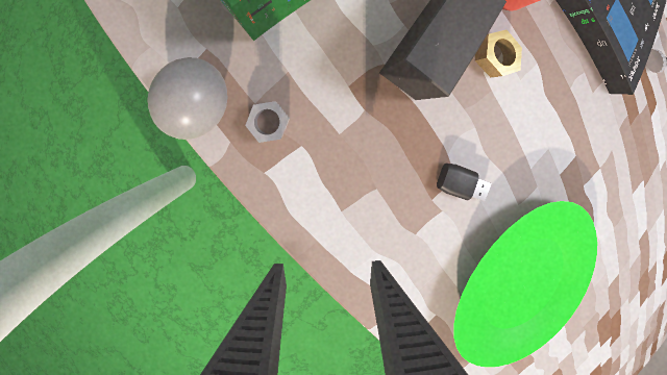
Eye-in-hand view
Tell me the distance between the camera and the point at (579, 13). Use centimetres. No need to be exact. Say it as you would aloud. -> fourteen centimetres
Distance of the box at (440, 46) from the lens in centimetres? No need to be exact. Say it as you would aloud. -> eleven centimetres
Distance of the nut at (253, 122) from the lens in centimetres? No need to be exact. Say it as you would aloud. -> fifteen centimetres
